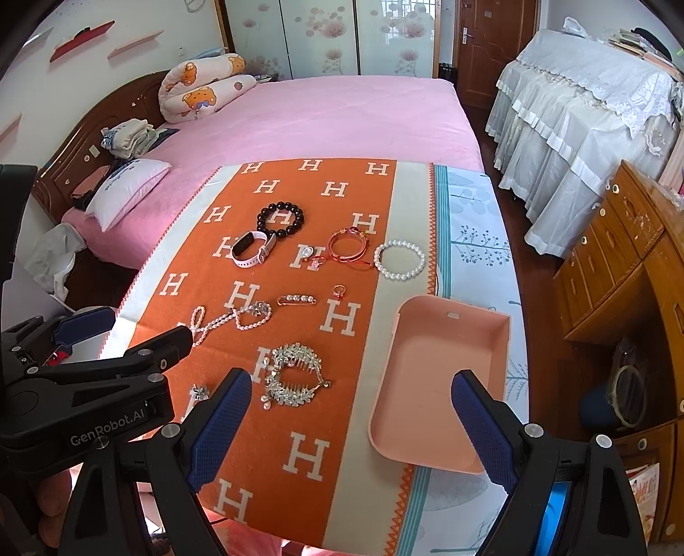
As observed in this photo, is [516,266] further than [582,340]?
Yes

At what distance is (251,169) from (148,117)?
1773 mm

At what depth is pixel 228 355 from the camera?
0.332 metres

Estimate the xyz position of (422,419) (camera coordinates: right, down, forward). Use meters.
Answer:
(0.087, 0.152, 0.263)

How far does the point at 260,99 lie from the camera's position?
152.1 cm

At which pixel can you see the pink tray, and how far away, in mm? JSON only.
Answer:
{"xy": [497, 334], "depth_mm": 297}

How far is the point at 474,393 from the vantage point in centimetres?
8.9

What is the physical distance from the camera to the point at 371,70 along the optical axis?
2.197 meters

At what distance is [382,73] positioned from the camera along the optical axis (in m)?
2.200

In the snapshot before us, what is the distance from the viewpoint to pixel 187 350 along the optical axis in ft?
0.465

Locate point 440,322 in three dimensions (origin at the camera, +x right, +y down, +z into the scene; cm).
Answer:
(12.0, 5.2, 31.8)

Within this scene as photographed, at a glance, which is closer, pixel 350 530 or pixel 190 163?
pixel 350 530

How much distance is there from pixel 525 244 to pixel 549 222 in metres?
0.266

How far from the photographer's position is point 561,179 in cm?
93.5

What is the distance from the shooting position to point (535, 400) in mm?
814

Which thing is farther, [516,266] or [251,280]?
[516,266]

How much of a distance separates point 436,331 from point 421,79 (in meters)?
2.008

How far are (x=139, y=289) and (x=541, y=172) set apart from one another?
1.725 m
